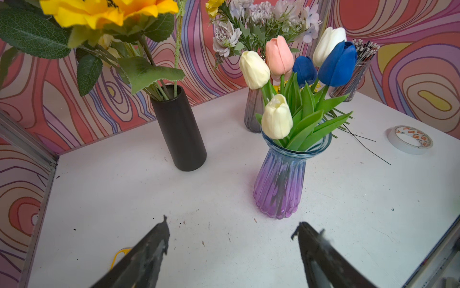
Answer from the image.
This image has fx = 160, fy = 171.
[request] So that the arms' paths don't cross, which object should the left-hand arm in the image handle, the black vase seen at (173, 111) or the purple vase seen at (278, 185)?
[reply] The black vase.
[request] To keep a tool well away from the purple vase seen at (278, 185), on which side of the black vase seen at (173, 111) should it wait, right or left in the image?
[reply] Left.
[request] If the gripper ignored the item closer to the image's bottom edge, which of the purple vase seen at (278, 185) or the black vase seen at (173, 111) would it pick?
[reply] The black vase.
